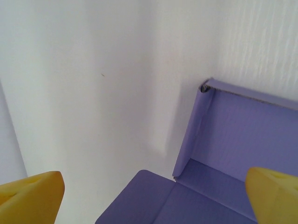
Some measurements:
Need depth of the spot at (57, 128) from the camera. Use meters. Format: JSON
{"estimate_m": 0.337}
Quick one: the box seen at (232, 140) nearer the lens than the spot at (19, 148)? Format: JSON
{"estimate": true}
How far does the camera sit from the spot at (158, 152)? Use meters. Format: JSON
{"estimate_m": 0.244}
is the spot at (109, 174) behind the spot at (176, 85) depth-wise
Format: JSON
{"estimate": true}
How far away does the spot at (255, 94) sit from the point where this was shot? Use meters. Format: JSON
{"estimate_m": 0.166}
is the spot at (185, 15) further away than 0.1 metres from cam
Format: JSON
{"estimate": true}
